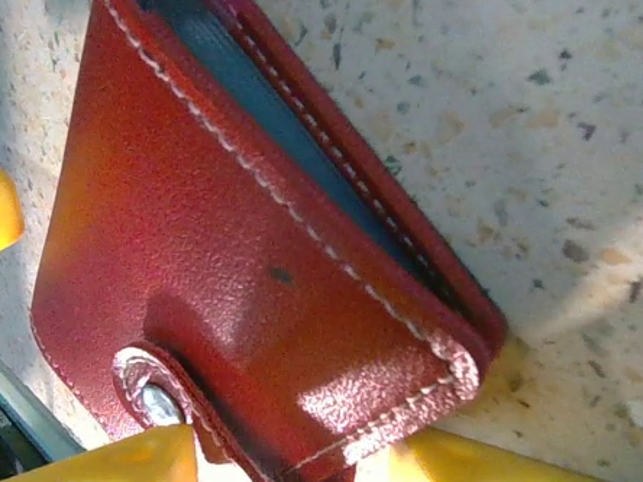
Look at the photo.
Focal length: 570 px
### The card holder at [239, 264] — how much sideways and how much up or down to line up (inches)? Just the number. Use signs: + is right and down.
[-0.3, -1.5]

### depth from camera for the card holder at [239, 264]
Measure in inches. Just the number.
2.8

